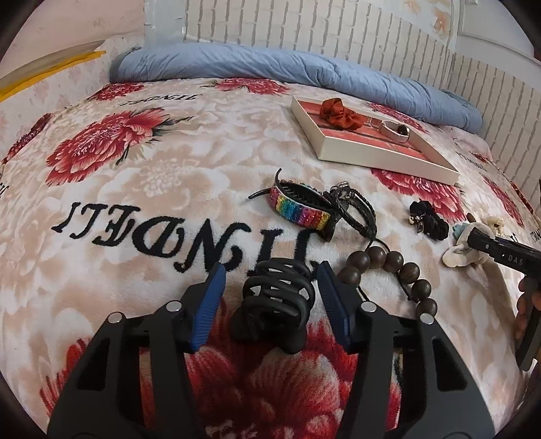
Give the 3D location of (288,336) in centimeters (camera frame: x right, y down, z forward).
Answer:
(1.0, 6.7, 10.1)

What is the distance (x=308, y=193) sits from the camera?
186mm

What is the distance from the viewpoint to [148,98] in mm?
447

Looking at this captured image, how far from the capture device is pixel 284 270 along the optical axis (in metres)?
0.101

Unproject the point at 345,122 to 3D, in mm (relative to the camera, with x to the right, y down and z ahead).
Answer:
(148, -183, 368)

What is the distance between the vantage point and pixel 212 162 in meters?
0.234

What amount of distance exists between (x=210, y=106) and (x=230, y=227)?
1.114 feet

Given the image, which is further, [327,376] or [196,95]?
[196,95]

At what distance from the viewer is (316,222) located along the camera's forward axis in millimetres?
174

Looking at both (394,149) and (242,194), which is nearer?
(242,194)

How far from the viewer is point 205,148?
25.7 cm

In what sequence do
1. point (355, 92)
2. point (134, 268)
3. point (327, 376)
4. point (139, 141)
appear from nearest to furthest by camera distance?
point (327, 376) → point (134, 268) → point (139, 141) → point (355, 92)

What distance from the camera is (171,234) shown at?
0.157m

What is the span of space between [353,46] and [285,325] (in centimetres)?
141.5

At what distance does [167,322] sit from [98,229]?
148 mm

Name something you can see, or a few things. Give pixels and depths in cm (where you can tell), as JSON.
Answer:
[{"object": "floral blanket", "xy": [135, 188], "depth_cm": 18.8}, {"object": "rainbow clip", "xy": [299, 207], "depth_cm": 17.4}, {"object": "wooden bead bracelet", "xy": [389, 270]}]

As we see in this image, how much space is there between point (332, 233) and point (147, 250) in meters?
0.152

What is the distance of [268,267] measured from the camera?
0.107m
